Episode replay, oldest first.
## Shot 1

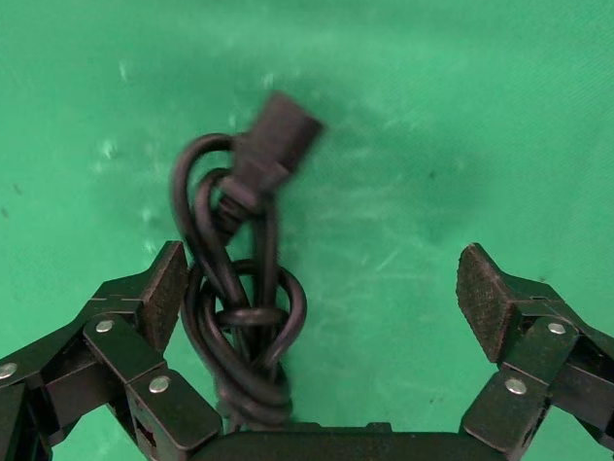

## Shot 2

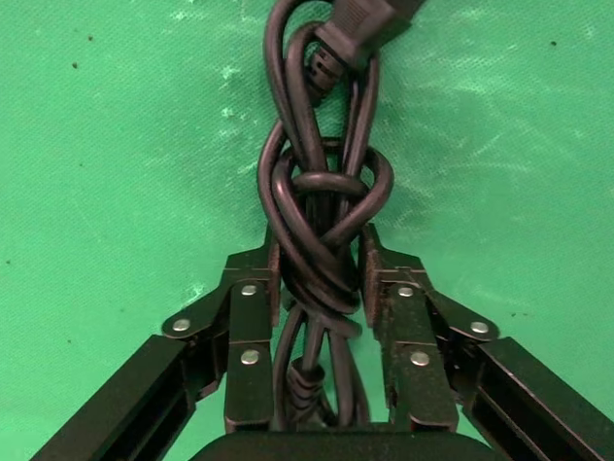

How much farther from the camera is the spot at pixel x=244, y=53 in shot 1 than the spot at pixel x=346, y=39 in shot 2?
2.7 centimeters.

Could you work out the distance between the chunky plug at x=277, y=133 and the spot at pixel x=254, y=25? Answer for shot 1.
4.7 centimeters.

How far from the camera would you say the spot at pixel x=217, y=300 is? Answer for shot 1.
16.9 centimeters.

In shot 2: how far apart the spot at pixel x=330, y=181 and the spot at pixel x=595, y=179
11.7 centimeters.

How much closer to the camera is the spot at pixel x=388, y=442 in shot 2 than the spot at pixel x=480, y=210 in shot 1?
11.5 centimeters.

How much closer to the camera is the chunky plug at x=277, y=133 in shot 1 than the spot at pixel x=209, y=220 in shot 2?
3.7 centimeters.

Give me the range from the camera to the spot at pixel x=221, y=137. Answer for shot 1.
15.8 centimeters.

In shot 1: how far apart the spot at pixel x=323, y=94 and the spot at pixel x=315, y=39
2.1 centimeters.

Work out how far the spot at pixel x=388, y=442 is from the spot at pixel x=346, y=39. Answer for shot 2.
11.5 centimeters.

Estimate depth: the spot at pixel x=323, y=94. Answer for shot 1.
16.8 centimeters.

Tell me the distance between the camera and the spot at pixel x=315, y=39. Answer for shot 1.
16.2 centimeters.

